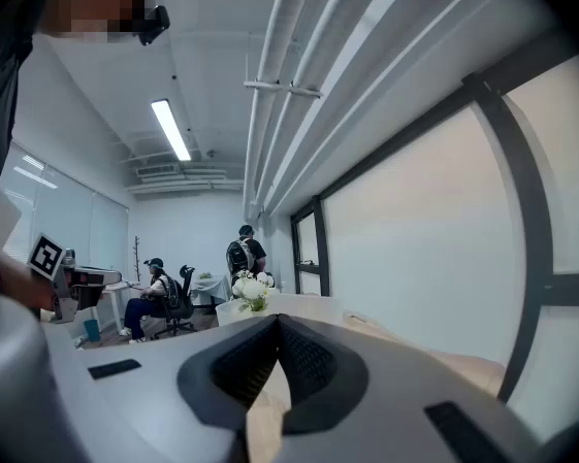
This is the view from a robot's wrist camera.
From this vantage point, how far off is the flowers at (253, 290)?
Approx. 44.4 cm
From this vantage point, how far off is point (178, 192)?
Approx. 301.6 cm
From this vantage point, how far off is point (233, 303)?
Approx. 47.6 cm
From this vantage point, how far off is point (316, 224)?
Approx. 180.1 cm
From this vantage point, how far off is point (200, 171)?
Approx. 285.9 cm
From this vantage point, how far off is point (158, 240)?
Approx. 269.9 cm
